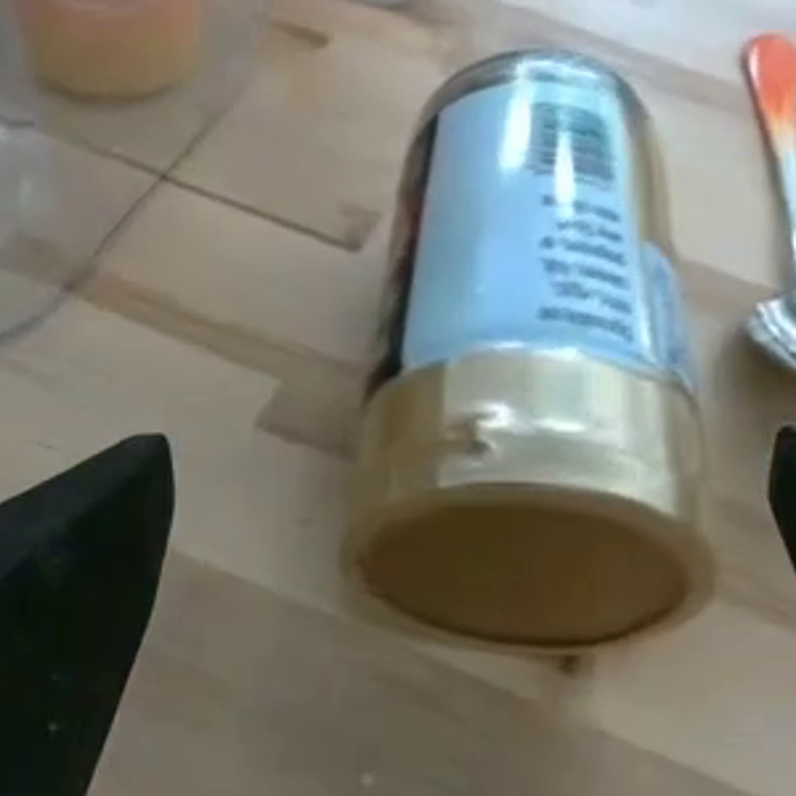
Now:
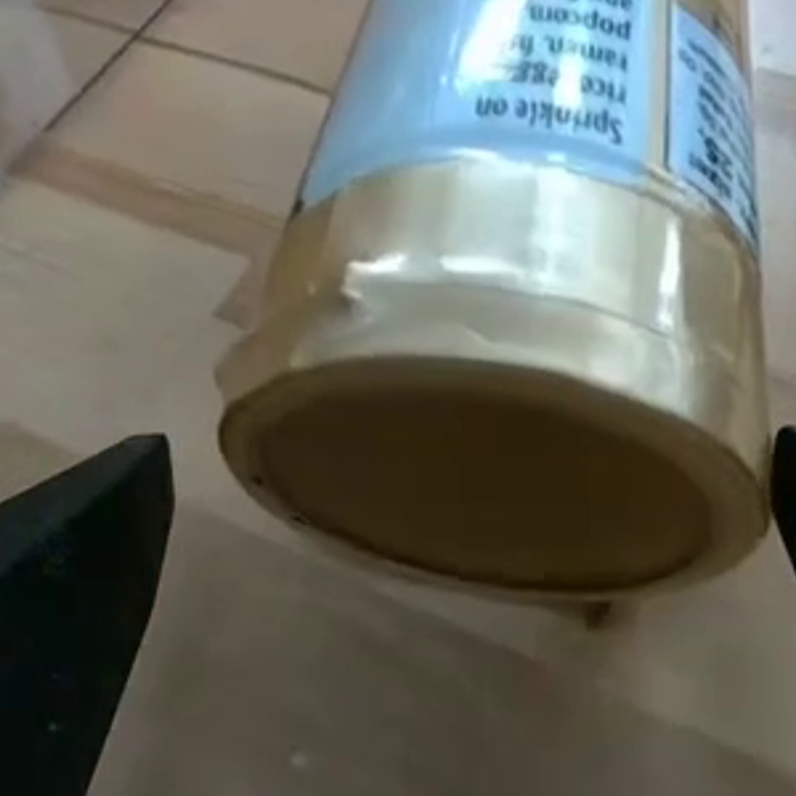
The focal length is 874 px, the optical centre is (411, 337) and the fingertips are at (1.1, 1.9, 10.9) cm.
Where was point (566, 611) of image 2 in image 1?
[550, 662]
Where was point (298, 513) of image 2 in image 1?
[381, 592]
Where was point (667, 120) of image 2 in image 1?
[653, 325]
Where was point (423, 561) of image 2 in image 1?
[457, 626]
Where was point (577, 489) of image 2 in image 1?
[592, 568]
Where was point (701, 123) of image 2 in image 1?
[670, 325]
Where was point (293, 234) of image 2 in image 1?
[402, 390]
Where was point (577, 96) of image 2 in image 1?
[601, 308]
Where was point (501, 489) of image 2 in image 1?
[540, 568]
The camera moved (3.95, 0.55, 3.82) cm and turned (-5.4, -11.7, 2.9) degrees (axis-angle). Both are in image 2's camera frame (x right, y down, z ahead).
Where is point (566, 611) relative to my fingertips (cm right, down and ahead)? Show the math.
In image 1: (550, 662)
Lens distortion: small
With the camera's turn undone = (550, 662) rotated by (5.4, 11.7, -2.9) degrees = (750, 574)
Disparity in x = 750 - 566 = 184 px
Pixels from centre = 750 - 411 = 339 px
Depth = (focal length * move right - pixels from centre * move ahead) / disparity = (874 * 3.95 - 339 * 3.82) / 184 = (3452.3 - 1294.98) / 184 = 2157.32 / 184 = 11.7 cm
Right of the camera = (x - centre x) * depth / focal length = (566 - 411) * 11.7 / 874 = 2.1 cm
Down from the camera = (y - centre y) * depth / focal length = (611 - 337) * 11.7 / 874 = 3.7 cm
Offset = (right, down, depth) - fingertips = (2.1, 3.7, 11.7) - (1.1, 1.9, 10.9) = (1.0, 1.8, 0.8) cm
Between the fingers? no
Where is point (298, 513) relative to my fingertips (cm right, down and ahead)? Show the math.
In image 1: (381, 592)
Lens distortion: small
With the camera's turn undone = (381, 592) rotated by (5.4, 11.7, -2.9) degrees = (571, 504)
Disparity in x = 571 - 298 = 273 px
Pixels from centre = 571 - 411 = 160 px
Depth = (focal length * move right - pixels from centre * move ahead) / disparity = (874 * 3.95 - 160 * 3.82) / 273 = (3452.3 - 611.2) / 273 = 2841.1 / 273 = 10.4 cm
Right of the camera = (x - centre x) * depth / focal length = (298 - 411) * 10.4 / 874 = -1.3 cm
Down from the camera = (y - centre y) * depth / focal length = (513 - 337) * 10.4 / 874 = 2.1 cm
Offset = (right, down, depth) - fingertips = (-1.3, 2.1, 10.4) - (1.1, 1.9, 10.9) = (-2.4, 0.2, -0.5) cm
Between the fingers? maybe
